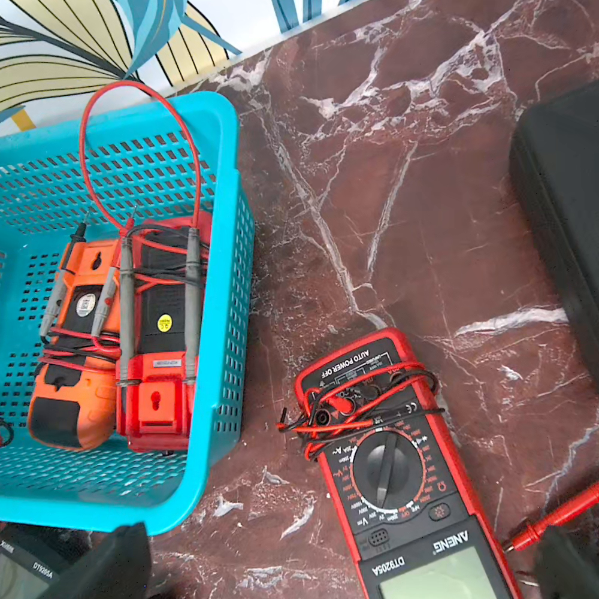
To line up the gripper with the red multimeter at (417, 508), which way, right or left, should the red multimeter at (417, 508) be moved in the camera's view?
left

If the arm reached for the image centre instead of the red multimeter at (417, 508), which way would it need to shift to reach the red multimeter at (417, 508), left or right?
right

